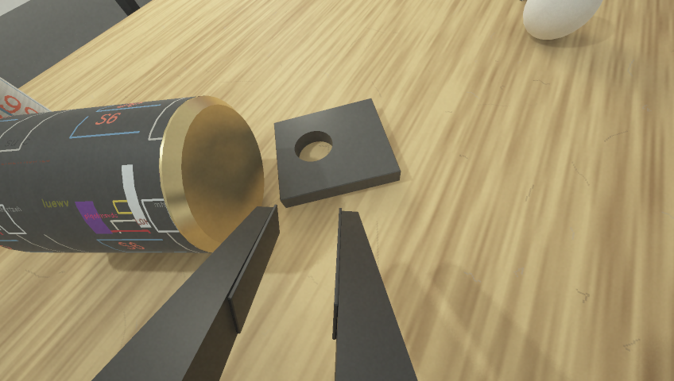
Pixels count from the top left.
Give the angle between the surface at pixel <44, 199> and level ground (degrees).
43

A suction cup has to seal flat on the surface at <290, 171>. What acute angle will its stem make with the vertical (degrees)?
0

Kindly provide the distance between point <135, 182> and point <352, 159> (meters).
0.101

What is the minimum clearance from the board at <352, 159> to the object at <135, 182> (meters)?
0.009

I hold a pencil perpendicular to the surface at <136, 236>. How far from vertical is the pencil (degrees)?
72

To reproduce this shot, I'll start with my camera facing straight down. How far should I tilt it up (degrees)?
30

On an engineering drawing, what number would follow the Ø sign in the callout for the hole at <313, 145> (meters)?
0.025

